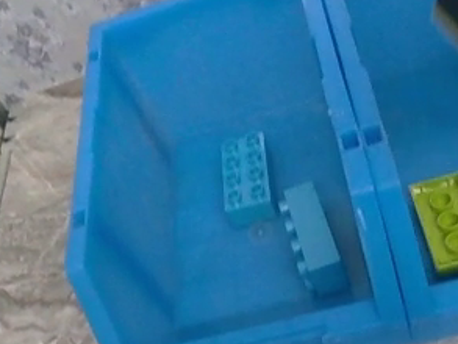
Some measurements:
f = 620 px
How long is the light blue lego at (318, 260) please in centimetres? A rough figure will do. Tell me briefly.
7 centimeters end to end.
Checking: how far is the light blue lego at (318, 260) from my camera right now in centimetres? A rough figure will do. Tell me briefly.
Somewhere near 35 centimeters.
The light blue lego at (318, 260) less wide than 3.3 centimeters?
Yes
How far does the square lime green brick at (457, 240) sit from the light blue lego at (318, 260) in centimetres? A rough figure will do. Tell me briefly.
It comes to 8 centimeters.
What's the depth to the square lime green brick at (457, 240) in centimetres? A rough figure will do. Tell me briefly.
It's 35 centimeters away.
